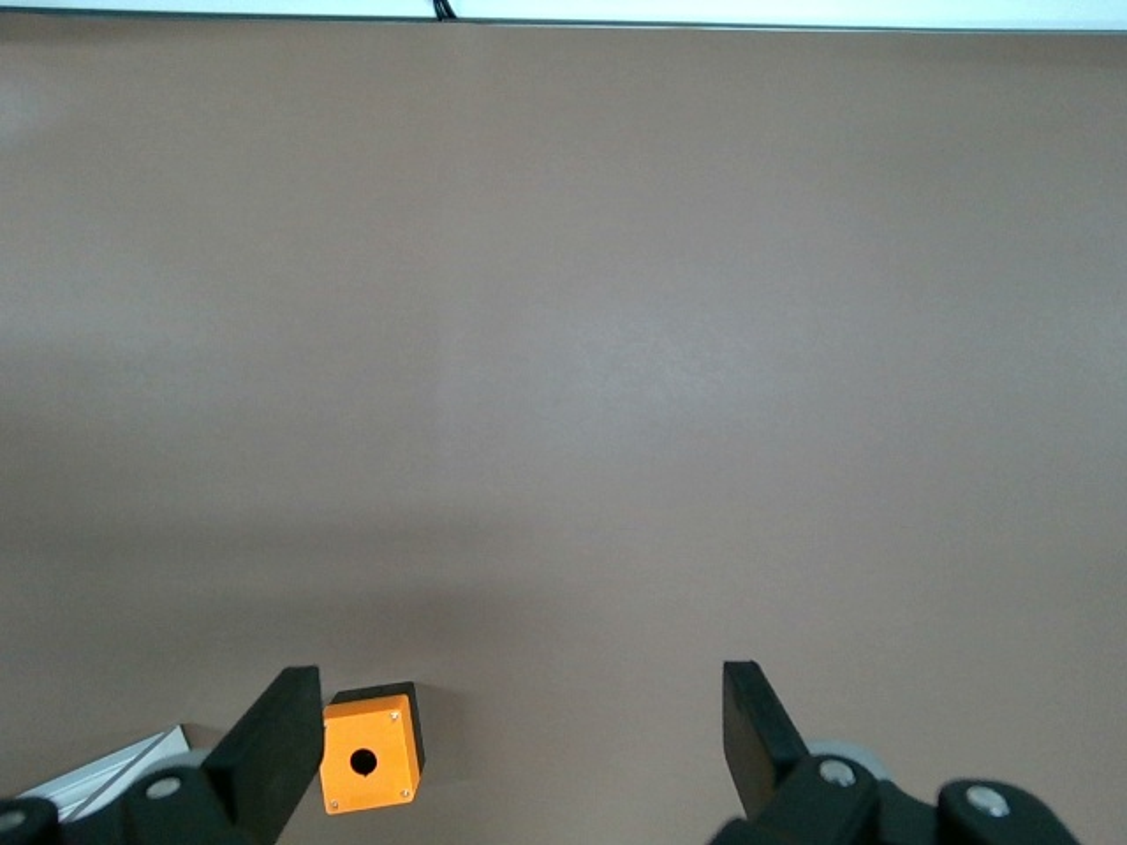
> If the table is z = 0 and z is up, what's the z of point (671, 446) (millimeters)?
roughly 0 mm
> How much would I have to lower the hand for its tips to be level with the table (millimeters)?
roughly 455 mm
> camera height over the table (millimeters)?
roughly 619 mm
